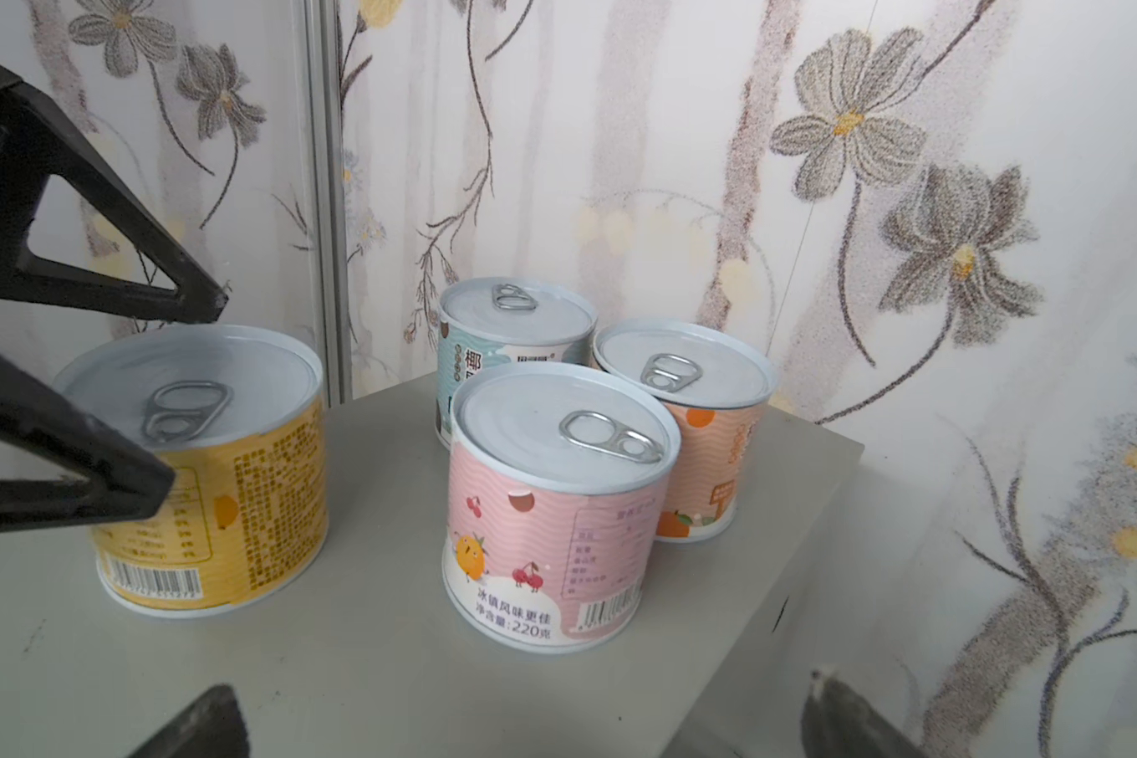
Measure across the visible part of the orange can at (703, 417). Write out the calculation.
Actual size ≈ 8.3 cm
Endpoints: (669, 320), (736, 508)
Size in pixels = √((736 - 669)² + (508 - 320)²) = 200 px
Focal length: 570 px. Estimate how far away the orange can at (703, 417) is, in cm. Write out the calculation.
Depth = focal length × actual size / size in pixels = 570 × 8.3 / 200 = 23.7 cm
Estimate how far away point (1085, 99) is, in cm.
30.3
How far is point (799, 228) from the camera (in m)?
0.41
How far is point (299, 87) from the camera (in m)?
0.71
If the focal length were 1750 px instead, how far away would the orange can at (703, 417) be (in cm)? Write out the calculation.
Depth = focal length × actual size / size in pixels = 1750 × 8.3 / 200 = 72.6 cm
